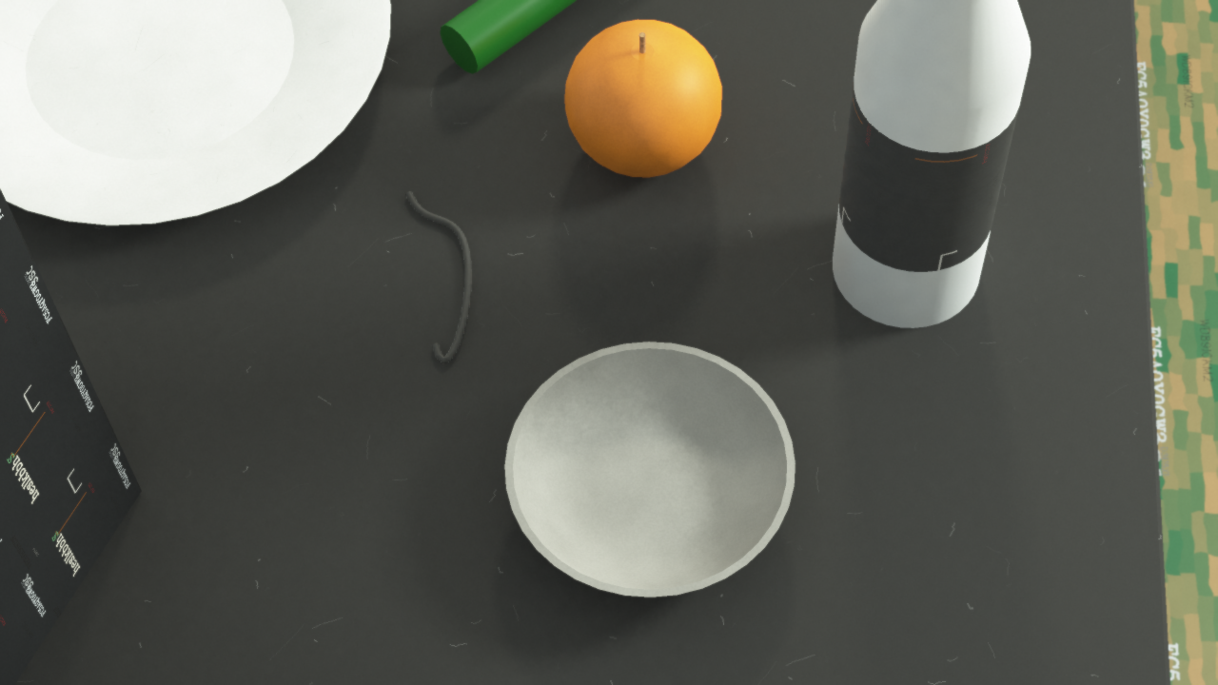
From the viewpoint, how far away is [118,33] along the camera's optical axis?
0.904m

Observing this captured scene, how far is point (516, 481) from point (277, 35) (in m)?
0.261

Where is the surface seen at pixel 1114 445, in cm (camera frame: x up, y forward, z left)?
(-4.0, 78.5, -19.5)

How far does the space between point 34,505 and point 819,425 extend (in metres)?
0.295

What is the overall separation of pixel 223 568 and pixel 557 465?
13.2 cm

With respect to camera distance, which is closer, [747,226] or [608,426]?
[608,426]

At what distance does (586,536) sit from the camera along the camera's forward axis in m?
0.765

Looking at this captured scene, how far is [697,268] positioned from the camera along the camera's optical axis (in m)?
0.834

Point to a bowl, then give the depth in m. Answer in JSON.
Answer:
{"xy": [650, 469], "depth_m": 0.780}

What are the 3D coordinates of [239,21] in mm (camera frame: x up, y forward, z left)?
(143, 906, 164)

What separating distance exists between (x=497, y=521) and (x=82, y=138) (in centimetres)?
26.0

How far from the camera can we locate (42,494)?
711 millimetres

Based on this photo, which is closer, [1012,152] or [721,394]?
[721,394]

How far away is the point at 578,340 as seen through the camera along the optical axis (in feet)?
2.680

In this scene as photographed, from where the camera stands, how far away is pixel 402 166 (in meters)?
0.865

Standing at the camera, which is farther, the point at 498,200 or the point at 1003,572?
the point at 498,200

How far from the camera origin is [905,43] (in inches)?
27.19

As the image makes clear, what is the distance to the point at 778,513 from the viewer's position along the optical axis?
747mm
